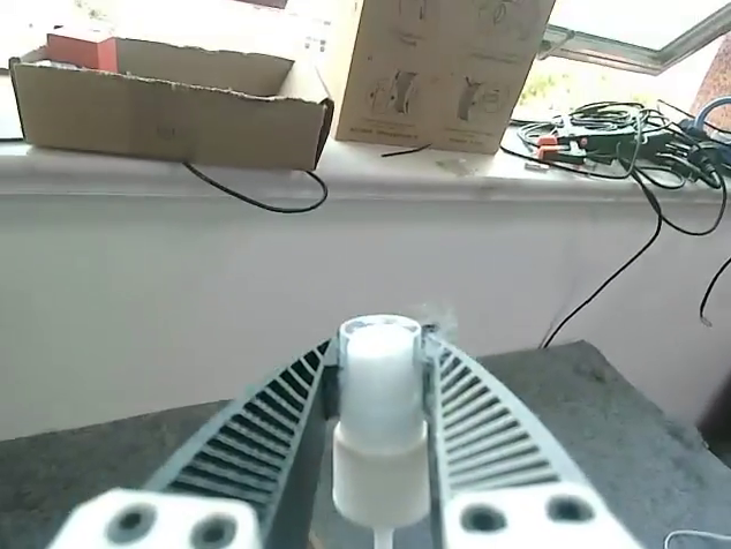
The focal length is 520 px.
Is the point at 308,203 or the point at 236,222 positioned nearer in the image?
the point at 308,203

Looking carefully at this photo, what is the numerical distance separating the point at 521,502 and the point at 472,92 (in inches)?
18.25

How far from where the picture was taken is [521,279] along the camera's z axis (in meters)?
0.629

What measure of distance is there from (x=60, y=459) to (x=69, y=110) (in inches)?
11.74

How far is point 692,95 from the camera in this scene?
1203 mm

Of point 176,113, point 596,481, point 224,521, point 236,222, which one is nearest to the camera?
point 224,521

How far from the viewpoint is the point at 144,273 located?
422 mm

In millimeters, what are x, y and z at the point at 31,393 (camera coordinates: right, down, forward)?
(-278, 100, 435)

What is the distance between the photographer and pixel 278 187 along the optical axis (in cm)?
38.2

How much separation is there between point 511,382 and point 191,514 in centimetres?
62.6

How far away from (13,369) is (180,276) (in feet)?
0.486

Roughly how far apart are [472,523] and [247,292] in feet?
1.369

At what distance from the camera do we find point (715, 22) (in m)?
1.055

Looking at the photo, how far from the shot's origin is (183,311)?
457mm

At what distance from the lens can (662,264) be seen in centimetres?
75.4

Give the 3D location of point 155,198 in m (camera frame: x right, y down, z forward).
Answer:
(-0.159, -0.057, 0.393)

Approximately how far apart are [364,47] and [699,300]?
743mm

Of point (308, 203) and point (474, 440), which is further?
point (308, 203)

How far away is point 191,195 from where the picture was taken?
374mm

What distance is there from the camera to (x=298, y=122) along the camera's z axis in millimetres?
341

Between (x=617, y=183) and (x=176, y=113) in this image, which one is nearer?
(x=176, y=113)

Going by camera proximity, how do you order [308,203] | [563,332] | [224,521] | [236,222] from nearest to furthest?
[224,521] < [308,203] < [236,222] < [563,332]

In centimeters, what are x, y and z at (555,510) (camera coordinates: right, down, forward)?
(2.8, 3.4, 7.6)
